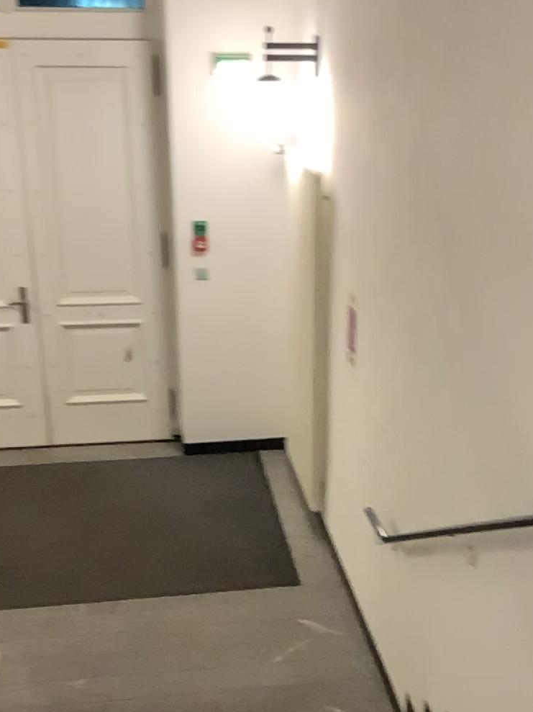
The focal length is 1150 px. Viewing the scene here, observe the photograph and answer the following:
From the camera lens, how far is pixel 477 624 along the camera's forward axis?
146 inches

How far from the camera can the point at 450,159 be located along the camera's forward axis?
13.0 ft

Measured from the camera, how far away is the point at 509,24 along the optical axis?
10.7 ft

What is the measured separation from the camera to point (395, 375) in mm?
4244

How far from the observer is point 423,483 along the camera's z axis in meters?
4.23

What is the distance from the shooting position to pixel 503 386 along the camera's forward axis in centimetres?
340

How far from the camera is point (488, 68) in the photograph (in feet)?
11.1
